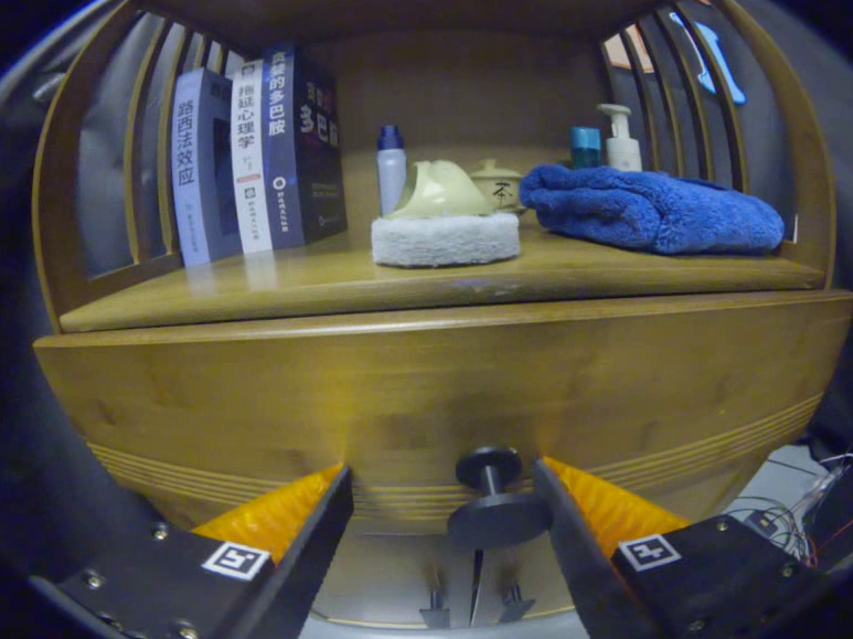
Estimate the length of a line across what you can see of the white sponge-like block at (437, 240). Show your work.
True size ≈ 7.2 cm
Endpoints: (372, 243), (517, 237)
Size in pixels = sqrt((517 - 372)^2 + (243 - 237)^2) = 145 px
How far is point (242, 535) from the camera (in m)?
0.08
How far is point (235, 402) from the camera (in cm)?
13.6
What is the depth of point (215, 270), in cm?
22.9
